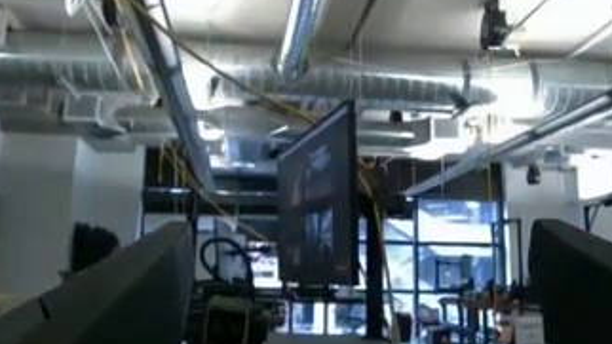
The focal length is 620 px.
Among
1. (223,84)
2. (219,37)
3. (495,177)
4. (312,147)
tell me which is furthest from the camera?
(495,177)

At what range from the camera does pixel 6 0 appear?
12.702ft

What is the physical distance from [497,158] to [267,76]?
218.8 cm

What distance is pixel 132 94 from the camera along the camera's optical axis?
4765mm

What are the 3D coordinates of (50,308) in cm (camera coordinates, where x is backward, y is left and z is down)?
(-7.3, 3.0, 1.6)

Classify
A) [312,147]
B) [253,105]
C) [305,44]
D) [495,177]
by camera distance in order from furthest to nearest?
1. [495,177]
2. [253,105]
3. [305,44]
4. [312,147]

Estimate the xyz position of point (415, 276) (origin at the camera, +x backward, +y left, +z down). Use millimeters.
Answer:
(-5130, -900, 852)

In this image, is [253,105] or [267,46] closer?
[267,46]

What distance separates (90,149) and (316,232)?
4292mm

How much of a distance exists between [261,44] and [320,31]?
1.381 ft

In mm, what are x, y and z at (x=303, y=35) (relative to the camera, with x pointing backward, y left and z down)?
(-3727, 17, -839)

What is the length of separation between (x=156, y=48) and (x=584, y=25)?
275.6 centimetres

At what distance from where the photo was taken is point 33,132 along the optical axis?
17.117 ft

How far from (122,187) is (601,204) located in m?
4.029

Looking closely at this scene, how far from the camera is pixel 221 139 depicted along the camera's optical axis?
524.8 centimetres

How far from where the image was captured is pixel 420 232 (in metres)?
5.223

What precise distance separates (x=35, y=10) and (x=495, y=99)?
10.513 feet

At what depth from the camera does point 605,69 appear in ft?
14.476

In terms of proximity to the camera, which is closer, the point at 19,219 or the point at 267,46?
the point at 267,46

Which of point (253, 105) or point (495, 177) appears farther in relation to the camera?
point (495, 177)

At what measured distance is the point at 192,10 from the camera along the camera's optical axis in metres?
3.858

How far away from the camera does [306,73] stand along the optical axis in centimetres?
433.1

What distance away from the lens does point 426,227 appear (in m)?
5.245
